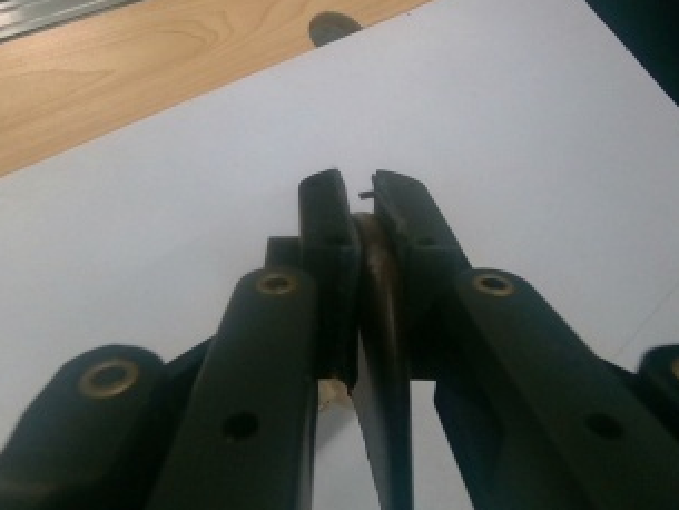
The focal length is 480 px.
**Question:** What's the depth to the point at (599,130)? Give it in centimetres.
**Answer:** 41.2 cm.

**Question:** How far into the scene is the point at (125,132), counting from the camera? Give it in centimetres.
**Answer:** 28.3 cm.

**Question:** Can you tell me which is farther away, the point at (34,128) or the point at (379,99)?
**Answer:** The point at (379,99).

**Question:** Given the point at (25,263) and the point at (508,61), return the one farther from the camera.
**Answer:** The point at (508,61).

